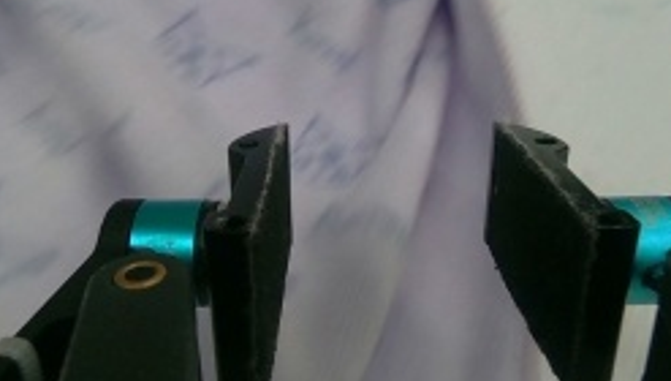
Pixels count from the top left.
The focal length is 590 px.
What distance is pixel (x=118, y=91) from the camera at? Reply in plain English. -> Pixel (x=118, y=91) sits 17.8 centimeters from the camera.
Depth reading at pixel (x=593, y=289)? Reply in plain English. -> From the viewpoint of this photo, pixel (x=593, y=289) is 7.0 centimeters away.
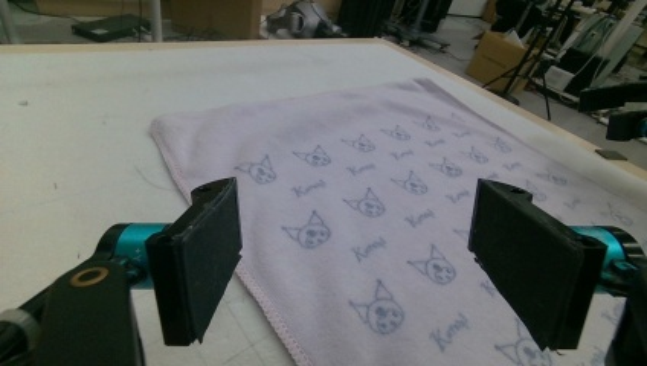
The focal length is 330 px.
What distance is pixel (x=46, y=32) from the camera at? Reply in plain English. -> Pixel (x=46, y=32) sits 171.5 centimeters from the camera.
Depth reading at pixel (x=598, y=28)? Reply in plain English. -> From the viewpoint of this photo, pixel (x=598, y=28) is 266.2 centimeters away.
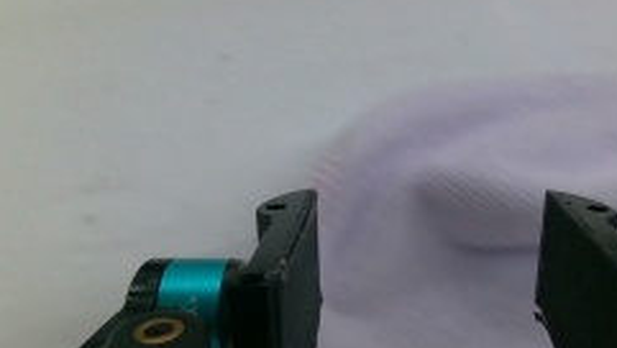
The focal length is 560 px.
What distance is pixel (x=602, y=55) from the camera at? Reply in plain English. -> Pixel (x=602, y=55) sits 19.1 centimeters from the camera.
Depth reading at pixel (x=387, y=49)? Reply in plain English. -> From the viewpoint of this photo, pixel (x=387, y=49) is 18.2 centimeters away.
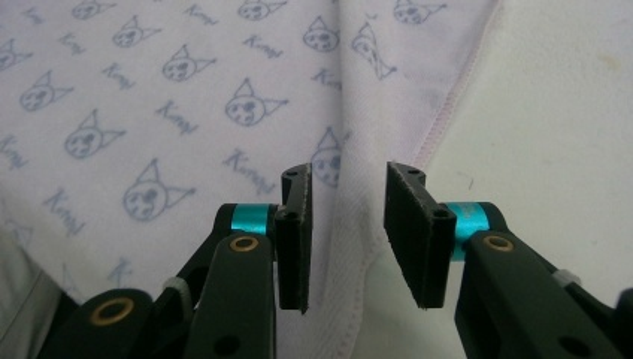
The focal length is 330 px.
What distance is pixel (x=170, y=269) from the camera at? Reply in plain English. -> Pixel (x=170, y=269) sits 10.2 centimeters from the camera.
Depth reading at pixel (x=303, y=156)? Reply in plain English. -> From the viewpoint of this photo, pixel (x=303, y=156) is 13.3 centimeters away.
